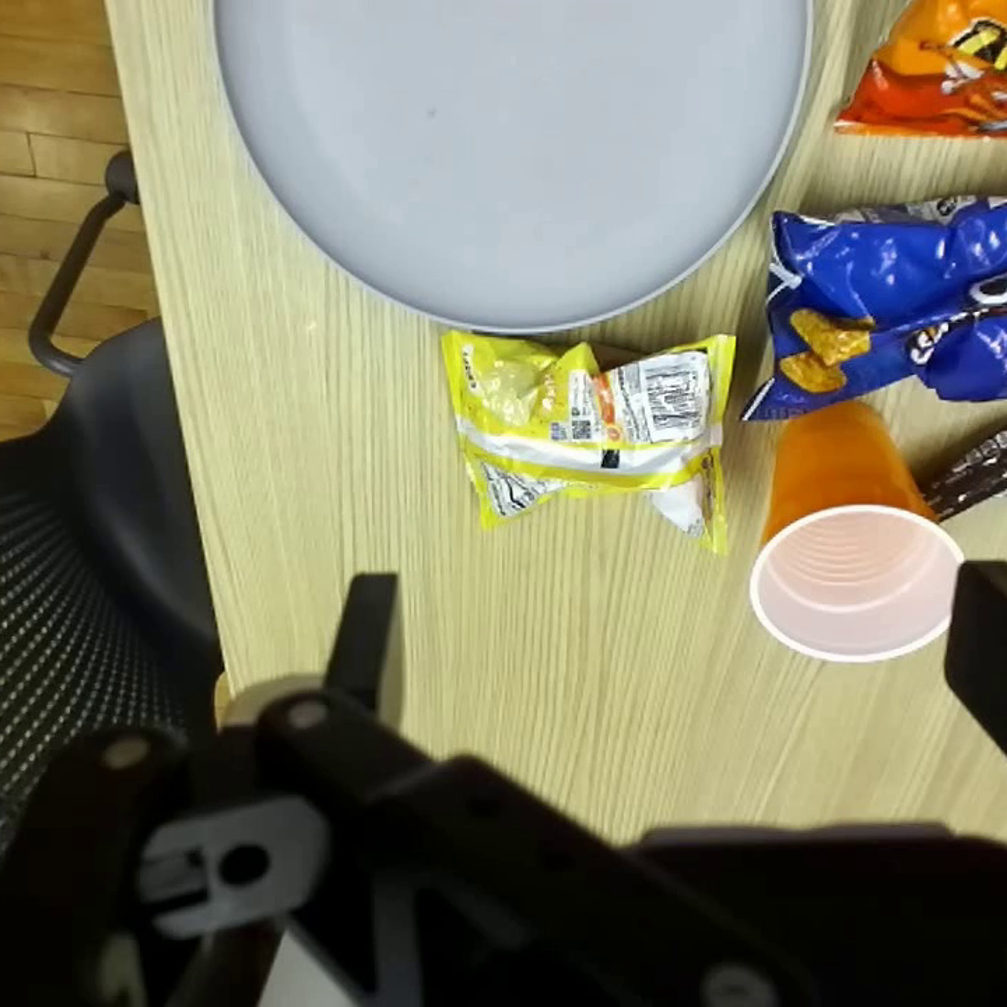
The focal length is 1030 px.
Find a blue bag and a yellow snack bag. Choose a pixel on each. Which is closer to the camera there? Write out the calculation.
Blue bag: at (930, 295), depth ~ 44.9 cm
Yellow snack bag: at (595, 425), depth ~ 51.1 cm
Compare the depths: 44.9 < 51.1
Answer: blue bag
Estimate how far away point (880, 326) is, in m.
0.457
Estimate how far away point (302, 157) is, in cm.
50.4
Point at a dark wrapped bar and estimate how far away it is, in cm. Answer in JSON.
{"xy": [1000, 462], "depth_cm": 52.2}
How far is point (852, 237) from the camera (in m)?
0.443
